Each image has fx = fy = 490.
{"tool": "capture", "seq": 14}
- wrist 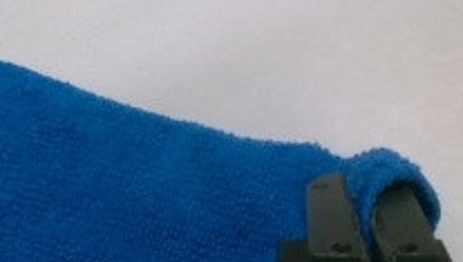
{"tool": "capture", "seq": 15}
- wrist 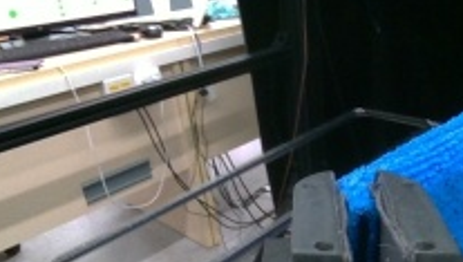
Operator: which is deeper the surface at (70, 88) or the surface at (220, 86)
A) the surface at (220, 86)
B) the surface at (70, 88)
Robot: A
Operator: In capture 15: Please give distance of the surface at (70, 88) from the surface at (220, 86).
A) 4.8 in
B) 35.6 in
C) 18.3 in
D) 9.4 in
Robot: C
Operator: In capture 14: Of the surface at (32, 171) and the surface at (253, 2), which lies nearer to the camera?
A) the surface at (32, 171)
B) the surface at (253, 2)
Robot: A
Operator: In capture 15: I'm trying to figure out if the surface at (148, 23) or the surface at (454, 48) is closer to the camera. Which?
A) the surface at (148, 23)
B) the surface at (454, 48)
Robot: B
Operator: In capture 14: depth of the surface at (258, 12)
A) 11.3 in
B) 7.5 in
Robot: B
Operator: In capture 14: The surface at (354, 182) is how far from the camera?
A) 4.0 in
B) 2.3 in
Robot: A
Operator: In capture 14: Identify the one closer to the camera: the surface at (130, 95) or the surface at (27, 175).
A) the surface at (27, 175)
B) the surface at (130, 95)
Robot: A
